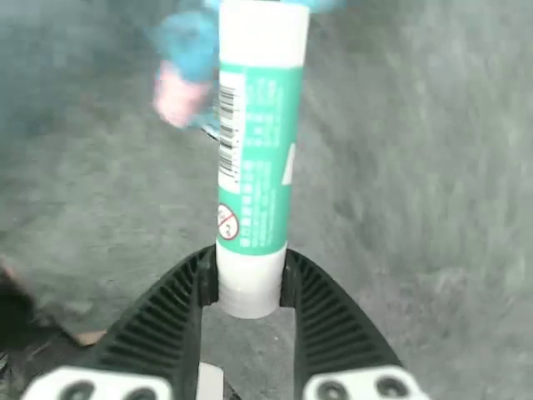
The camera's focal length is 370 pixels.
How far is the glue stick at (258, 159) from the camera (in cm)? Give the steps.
Actual size ~ 2.0 cm
Edges: (219, 156), (293, 162)
Apparent size = sqrt((293 - 219)**2 + (162 - 156)**2) = 74 px
Distance from the camera = focal length * actual size / apparent size = 370 * 2.0 / 74 = 10.0 cm
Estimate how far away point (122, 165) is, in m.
0.224
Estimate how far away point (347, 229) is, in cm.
24.3
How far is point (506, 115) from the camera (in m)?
0.241
